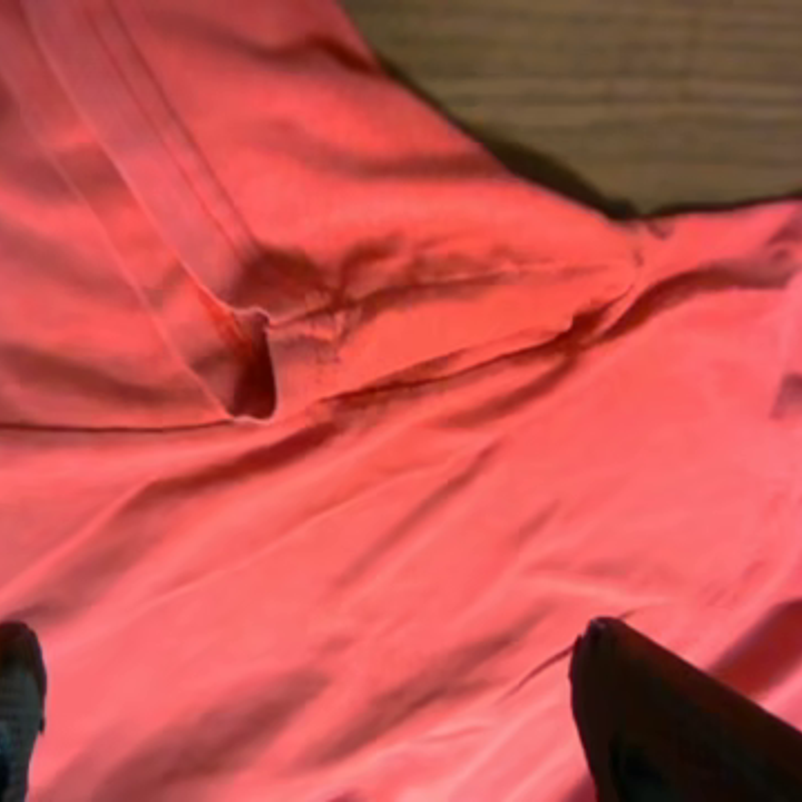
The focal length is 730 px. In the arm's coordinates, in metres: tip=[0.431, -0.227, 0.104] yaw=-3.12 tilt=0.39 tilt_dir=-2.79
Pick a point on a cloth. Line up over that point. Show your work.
Cloth: pixel (277, 411)
Spot straight below the gripper: (160, 407)
Gap right in the picture ≈ 0.030 m
Gap up in the picture ≈ -0.003 m
Picture right, in the arm's axes = (cos(yaw), sin(yaw)) = (cos(-3.12), sin(-3.12)) = (-1.000, -0.022)
Picture up, in the arm's axes = (-sin(yaw), cos(yaw)) = (0.022, -1.000)
Move = gap right * picture right + gap up * picture up = 0.030 * (-1.000, -0.022) + (-0.003) * (0.022, -1.000) = (-0.030, 0.002) m
New position = tip + move = (0.431, -0.227) + (-0.030, 0.002) = (0.401, -0.225) m
Length of the move = sqrt((-0.030)^2 + 0.002^2) = 0.030 m
Lined up before moving (within 0.02 m)? 0.030 >= 0.02, so no
